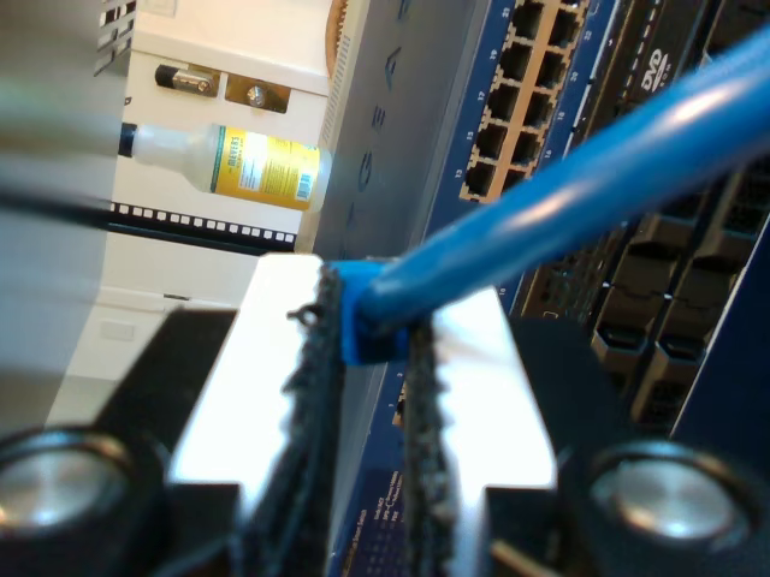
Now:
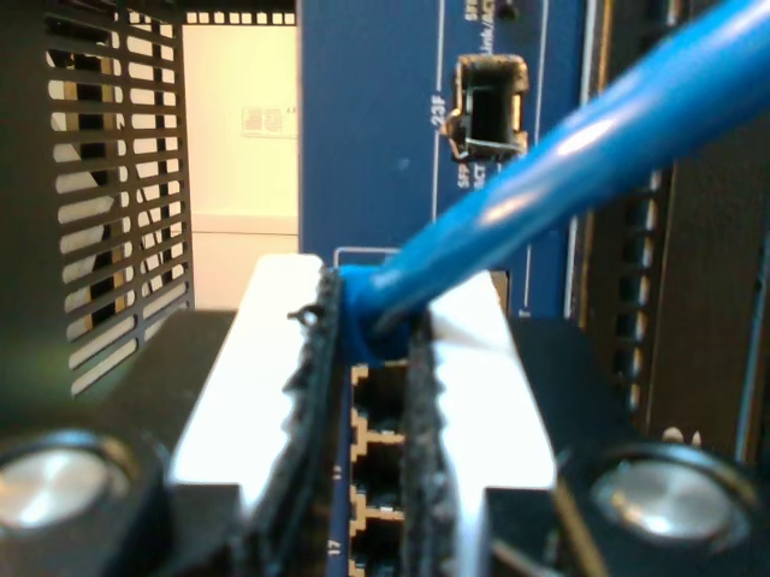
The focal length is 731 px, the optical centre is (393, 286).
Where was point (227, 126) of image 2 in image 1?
out of view
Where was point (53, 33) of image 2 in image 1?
out of view
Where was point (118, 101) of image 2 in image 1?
out of view
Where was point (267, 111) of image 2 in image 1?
out of view
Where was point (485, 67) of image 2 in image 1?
out of view
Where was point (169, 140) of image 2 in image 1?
out of view
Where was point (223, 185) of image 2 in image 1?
out of view
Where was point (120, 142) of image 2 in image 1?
out of view
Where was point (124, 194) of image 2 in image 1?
out of view
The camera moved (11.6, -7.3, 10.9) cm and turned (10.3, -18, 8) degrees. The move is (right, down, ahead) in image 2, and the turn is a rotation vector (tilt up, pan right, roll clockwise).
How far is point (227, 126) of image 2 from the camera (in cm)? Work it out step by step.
Same point in image 1: out of view, so can't triangulate
Estimated depth ≈ 234.3 cm
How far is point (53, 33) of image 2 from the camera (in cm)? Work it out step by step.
Same point in image 1: out of view, so can't triangulate
Estimated depth ≈ 33.3 cm
